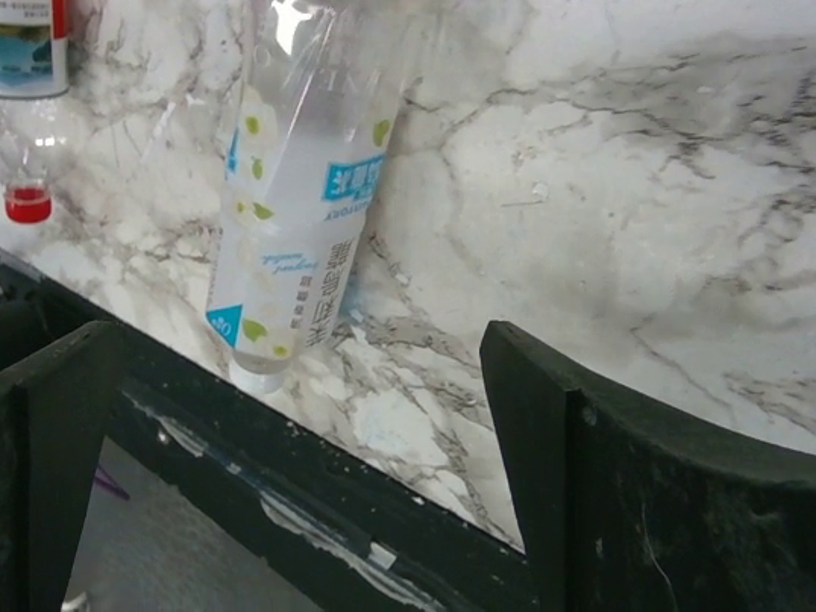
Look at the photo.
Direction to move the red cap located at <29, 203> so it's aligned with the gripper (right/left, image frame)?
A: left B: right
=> B
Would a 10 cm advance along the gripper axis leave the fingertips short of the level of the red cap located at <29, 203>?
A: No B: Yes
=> B
